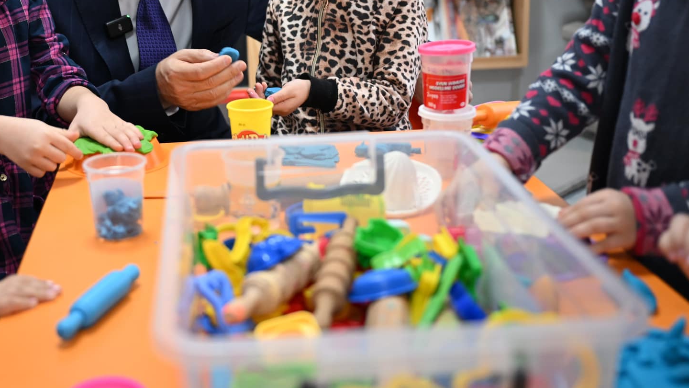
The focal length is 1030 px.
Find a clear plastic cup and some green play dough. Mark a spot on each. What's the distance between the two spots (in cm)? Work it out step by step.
Clear plastic cup: pixel (116, 193), depth ≈ 105.4 cm
Green play dough: pixel (103, 149), depth ≈ 125.2 cm
Offset in the image plane ≈ 4.7 cm
Depth offset = 125.2 - 105.4 = 19.8 cm
Total distance = √(offset in the image plane² + depth offset²) = √(4.7² + 19.8²) = 20.4 cm
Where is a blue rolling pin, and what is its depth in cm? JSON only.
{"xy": [97, 301], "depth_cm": 89.8}
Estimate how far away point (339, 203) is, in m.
0.989
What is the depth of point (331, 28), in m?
1.523
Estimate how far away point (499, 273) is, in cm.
87.3
